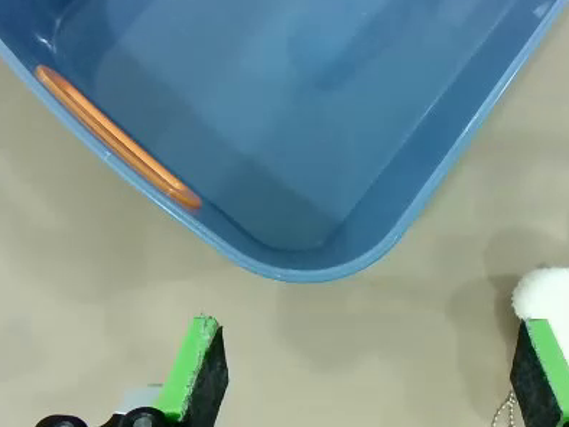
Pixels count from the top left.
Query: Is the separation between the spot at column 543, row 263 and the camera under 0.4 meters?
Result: Yes
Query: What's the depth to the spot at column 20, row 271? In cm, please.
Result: 24.7
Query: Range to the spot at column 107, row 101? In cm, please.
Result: 24.9
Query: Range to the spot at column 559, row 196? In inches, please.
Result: 10.2
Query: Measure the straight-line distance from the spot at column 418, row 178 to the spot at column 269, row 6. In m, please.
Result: 0.134
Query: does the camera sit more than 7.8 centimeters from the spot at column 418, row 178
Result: Yes
